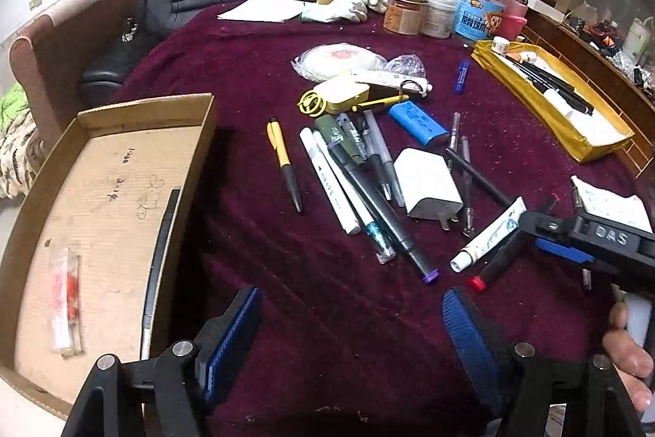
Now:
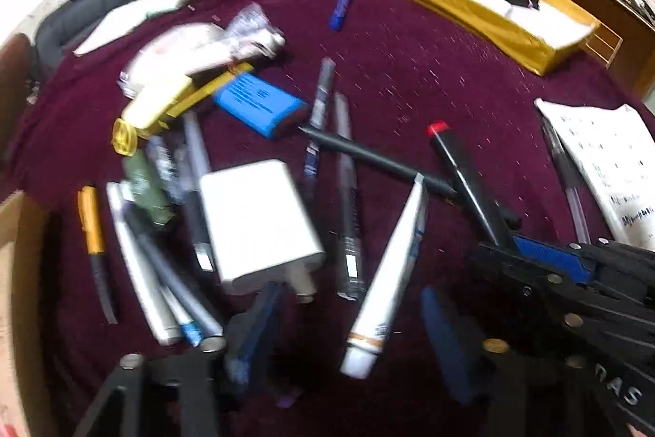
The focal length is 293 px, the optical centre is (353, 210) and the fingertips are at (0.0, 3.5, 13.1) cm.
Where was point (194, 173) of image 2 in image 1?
[376, 145]
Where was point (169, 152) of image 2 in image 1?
[355, 126]
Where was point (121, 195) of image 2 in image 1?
[314, 137]
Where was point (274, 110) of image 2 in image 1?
[433, 131]
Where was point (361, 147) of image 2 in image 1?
[475, 170]
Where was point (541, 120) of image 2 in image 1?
[572, 187]
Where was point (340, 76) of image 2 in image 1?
[462, 125]
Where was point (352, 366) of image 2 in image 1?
[461, 261]
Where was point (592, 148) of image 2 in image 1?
[601, 212]
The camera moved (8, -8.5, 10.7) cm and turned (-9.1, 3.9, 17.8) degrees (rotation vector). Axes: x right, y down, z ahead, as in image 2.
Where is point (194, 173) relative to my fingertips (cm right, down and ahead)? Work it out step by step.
Same point in image 1: (376, 145)
Lens distortion: too large to triangulate
Depth by eye ≈ 16.6 cm
Right of the camera ≈ -10.1 cm
Down from the camera ≈ -2.3 cm
Offset = (right, down, depth) - fingertips = (-10.1, -2.3, 16.6) - (0.0, 3.5, 13.1) = (-10.1, -5.8, 3.5) cm
Would the fingertips close on that exact spot? no
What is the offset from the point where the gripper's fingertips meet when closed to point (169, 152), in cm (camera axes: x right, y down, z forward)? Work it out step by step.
Same point in image 1: (355, 126)
Lens distortion: too large to triangulate
Depth by eye ≈ 17.5 cm
Right of the camera ≈ -13.1 cm
Down from the camera ≈ -4.1 cm
Offset = (right, down, depth) - fingertips = (-13.1, -4.1, 17.5) - (0.0, 3.5, 13.1) = (-13.1, -7.6, 4.4) cm
Would the fingertips close on that exact spot? no
